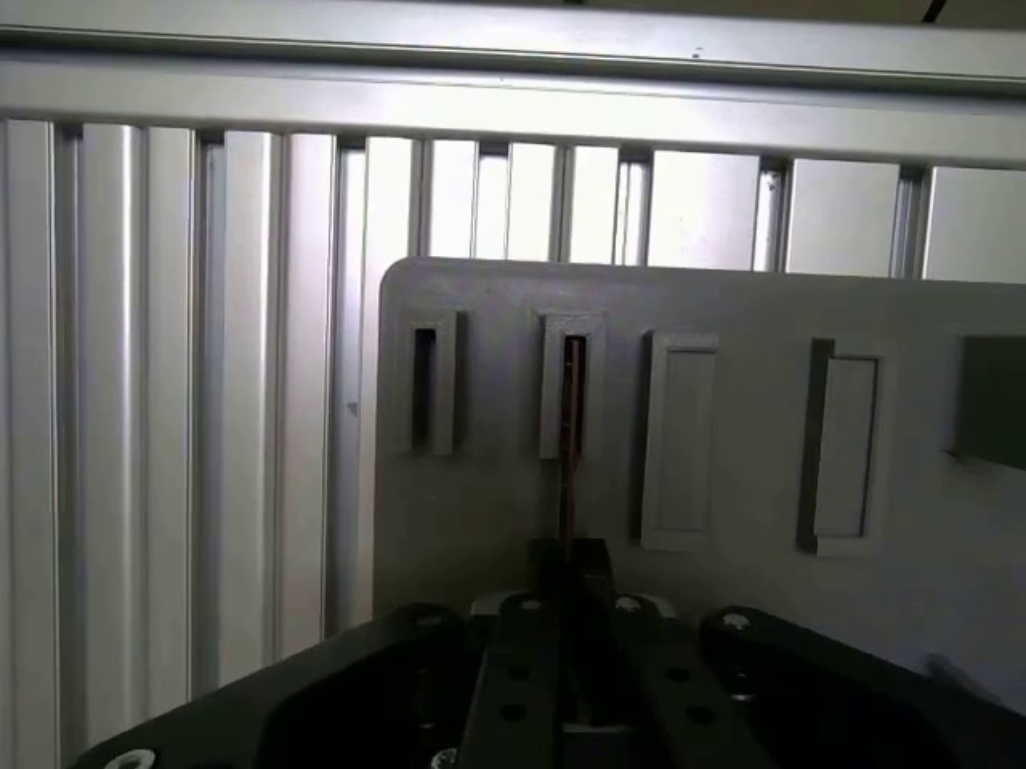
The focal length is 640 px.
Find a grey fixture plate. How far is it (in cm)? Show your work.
Position in the image: (892, 553)
Edge pixels: (698, 615), (714, 271)
Span in pixels = √((714 - 698)² + (615 - 271)²) = 344 px
Physical span ≈ 9.6 cm
Distance = focal length × physical span / span in pixels = 640 × 9.6 / 344 = 17.9 cm
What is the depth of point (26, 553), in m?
0.186
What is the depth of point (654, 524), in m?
0.169
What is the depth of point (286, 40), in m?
0.173
